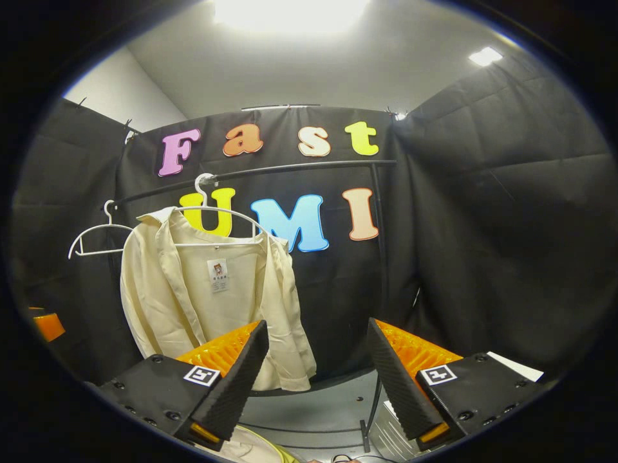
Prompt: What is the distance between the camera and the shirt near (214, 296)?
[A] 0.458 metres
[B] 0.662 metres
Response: [A]

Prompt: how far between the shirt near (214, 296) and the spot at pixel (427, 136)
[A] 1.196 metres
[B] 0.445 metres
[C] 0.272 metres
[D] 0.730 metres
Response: [A]

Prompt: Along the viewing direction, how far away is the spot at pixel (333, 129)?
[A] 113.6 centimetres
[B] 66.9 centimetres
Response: [A]

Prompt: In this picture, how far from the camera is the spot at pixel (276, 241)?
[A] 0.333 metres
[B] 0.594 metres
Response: [B]

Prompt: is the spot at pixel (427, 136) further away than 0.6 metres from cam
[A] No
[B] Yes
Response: [B]

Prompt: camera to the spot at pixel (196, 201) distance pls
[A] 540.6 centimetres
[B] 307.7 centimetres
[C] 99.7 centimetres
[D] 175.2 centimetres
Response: [C]

